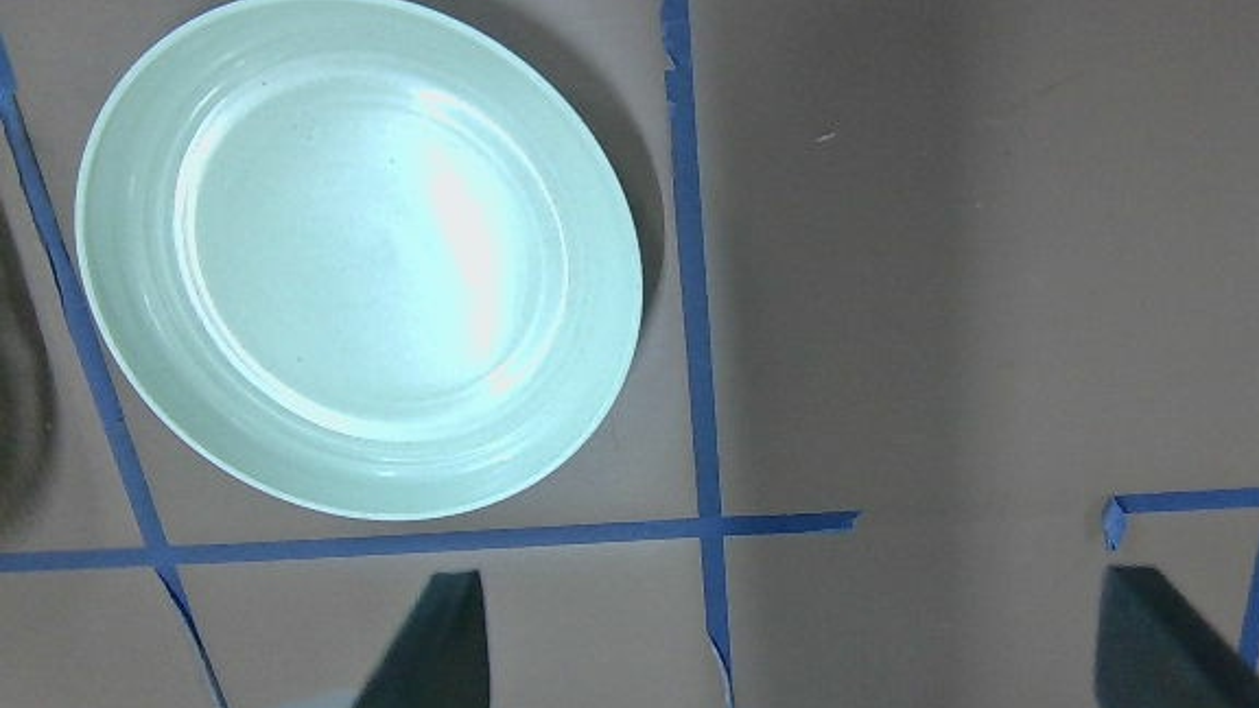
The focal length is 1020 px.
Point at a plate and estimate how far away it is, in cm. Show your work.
Pixel: (361, 261)
Edge pixels: (152, 48), (563, 459)
Size in pixels = √((563 - 152)² + (459 - 48)²) = 581 px
Real size ≈ 19.6 cm
Depth = focal length · real size / size in pixels = 1020 · 19.6 / 581 = 34.4 cm
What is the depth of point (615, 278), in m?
0.37
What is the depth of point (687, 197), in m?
0.37
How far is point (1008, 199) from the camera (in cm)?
37.2
